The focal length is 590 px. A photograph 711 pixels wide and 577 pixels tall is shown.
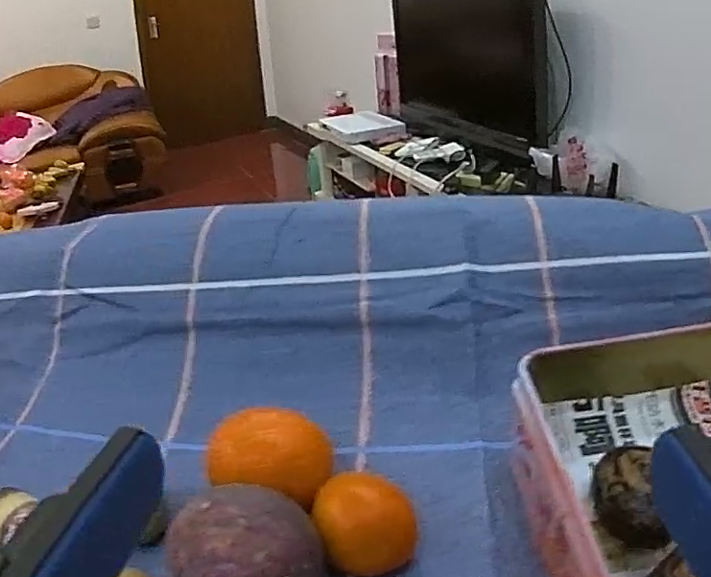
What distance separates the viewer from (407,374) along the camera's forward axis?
0.268 metres

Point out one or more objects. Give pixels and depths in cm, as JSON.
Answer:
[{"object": "pink metal tin", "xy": [552, 531], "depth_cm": 16.4}, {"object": "small jar", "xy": [5, 512], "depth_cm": 17.6}, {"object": "purple fruit", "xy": [242, 557], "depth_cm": 15.1}]

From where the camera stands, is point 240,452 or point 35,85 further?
point 35,85

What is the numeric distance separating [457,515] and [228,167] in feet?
11.832

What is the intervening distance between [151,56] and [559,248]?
13.719ft

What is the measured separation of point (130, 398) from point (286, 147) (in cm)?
379.0

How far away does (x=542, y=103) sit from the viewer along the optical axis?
1.427 meters

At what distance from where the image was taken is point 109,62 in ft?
12.082

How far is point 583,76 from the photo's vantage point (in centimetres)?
141.7

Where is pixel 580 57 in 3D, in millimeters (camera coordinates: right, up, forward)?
(595, 616, 1402)

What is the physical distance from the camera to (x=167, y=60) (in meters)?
3.864

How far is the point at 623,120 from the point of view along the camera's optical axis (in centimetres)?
133.4

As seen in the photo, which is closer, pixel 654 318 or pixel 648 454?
pixel 648 454

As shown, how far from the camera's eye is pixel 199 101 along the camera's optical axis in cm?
408.0

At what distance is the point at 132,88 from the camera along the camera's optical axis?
3.278 metres

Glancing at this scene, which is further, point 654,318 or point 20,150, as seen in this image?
point 20,150

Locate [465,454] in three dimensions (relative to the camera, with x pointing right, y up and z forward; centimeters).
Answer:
(4.5, -6.9, 23.3)

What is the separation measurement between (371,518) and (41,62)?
4282 mm
